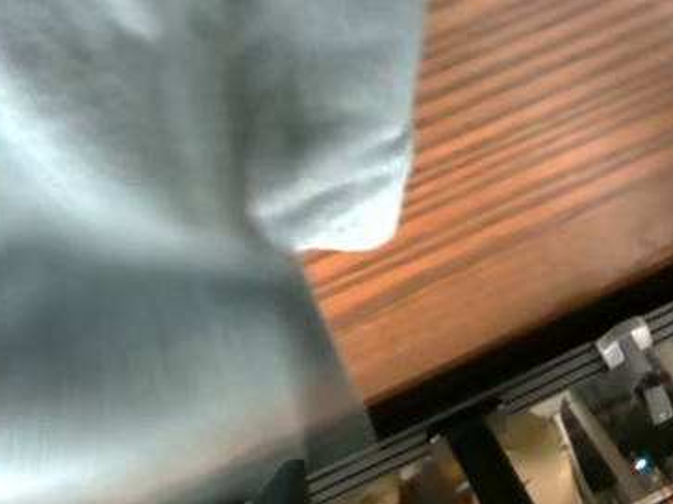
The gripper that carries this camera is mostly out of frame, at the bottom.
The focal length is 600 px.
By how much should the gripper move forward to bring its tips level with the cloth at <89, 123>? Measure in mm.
58 mm from the fingertips.

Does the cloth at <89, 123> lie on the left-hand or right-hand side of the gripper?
Pretty sure it's left.

